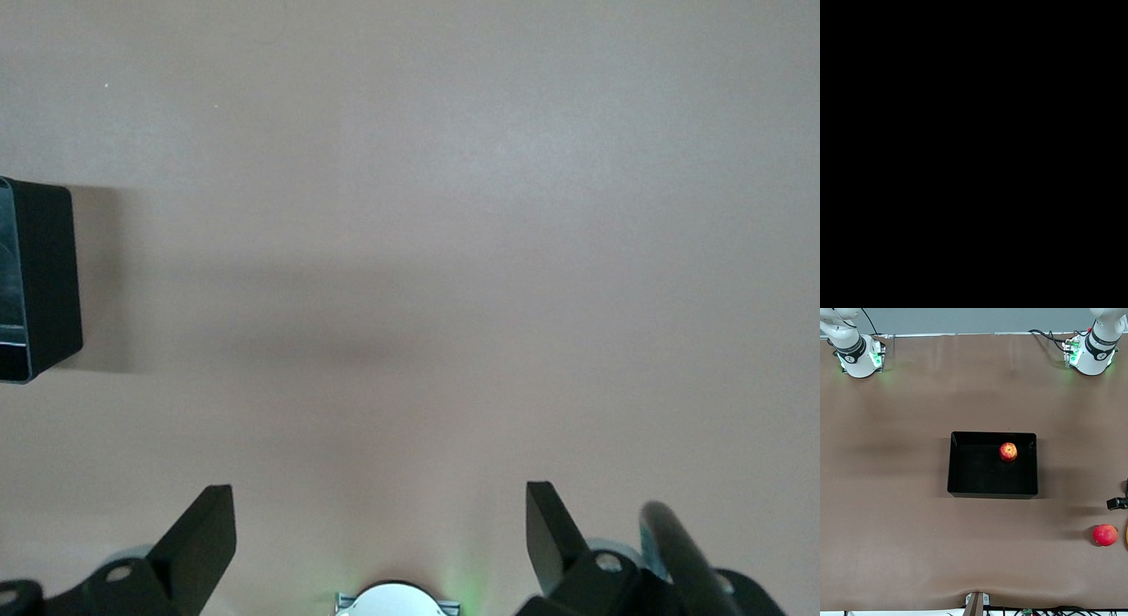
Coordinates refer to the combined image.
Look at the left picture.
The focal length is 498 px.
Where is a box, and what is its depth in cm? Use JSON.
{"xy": [40, 282], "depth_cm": 58.2}
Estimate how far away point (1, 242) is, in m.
0.649
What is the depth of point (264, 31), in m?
0.588
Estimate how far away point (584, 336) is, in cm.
64.5
